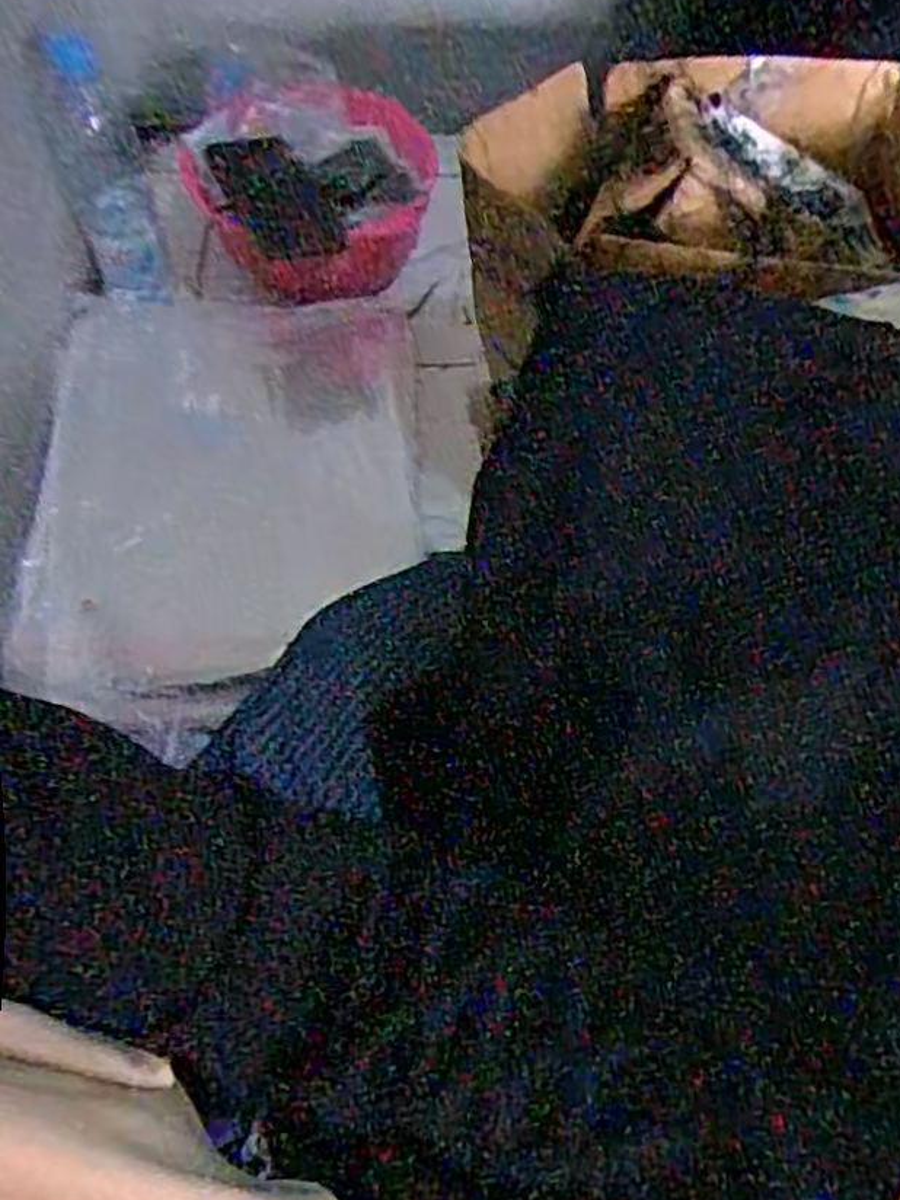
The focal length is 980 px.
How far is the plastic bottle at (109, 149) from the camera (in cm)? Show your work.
Edges: (53, 29), (144, 300)
Physical size ≈ 23.0 cm
Size in the image = √((144 - 53)² + (300 - 29)²) = 286 px
Depth = focal length × physical size / size in the image = 980 × 23.0 / 286 = 78.8 cm
